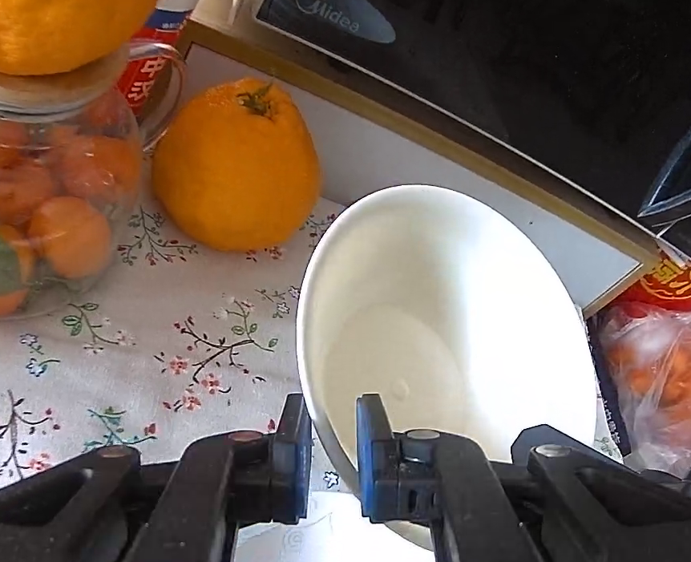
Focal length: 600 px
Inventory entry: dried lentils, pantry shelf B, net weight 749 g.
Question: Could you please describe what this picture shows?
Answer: A dark gripper reaches towards an empty white bowl on a flowered cloth, with orange fruits, a glass jar of smaller orange fruits and a black Midea appliance nearby.

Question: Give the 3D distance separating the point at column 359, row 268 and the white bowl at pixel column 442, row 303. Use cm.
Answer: 3.7

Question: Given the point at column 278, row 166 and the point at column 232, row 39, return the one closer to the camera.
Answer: point at column 278, row 166

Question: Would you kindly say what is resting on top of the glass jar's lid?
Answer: A large orange fruit is resting on the jar's lid.

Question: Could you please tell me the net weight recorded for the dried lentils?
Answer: The recorded net weight of the dried lentils is 749 g.

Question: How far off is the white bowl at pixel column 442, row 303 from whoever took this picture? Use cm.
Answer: 20.3

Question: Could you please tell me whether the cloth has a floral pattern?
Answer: Yes, the cloth has a floral pattern.

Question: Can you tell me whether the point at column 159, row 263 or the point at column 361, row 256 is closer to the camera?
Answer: point at column 361, row 256

